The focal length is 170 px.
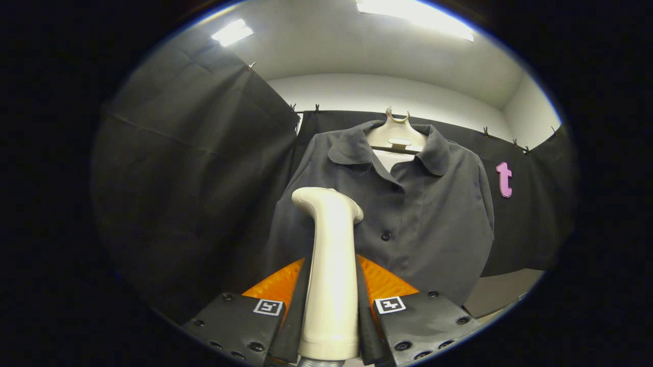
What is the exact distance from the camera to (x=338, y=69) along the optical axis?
180.0 cm

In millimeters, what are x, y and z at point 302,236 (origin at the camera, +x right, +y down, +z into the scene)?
(-53, 95, 288)

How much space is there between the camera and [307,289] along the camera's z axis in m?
0.09

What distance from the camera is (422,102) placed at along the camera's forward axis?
4.928 ft

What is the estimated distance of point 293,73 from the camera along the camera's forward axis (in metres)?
1.99

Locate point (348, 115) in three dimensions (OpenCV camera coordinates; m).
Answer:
(0.139, -0.727, 1.282)

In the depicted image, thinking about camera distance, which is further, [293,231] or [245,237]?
[245,237]

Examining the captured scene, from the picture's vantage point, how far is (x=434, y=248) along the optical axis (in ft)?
0.76

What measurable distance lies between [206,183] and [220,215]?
0.18 m

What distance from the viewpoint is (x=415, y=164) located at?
290 millimetres

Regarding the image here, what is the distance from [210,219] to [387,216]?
2.213ft

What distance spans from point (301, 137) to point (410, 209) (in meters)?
1.27

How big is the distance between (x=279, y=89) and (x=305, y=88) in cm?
49.5

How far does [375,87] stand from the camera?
1.69 m

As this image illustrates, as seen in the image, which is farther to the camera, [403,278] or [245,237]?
[245,237]

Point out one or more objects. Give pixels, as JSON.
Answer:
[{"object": "pale hanger", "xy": [397, 133]}]

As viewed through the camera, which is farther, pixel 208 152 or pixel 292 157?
pixel 292 157

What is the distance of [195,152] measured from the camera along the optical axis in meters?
0.48
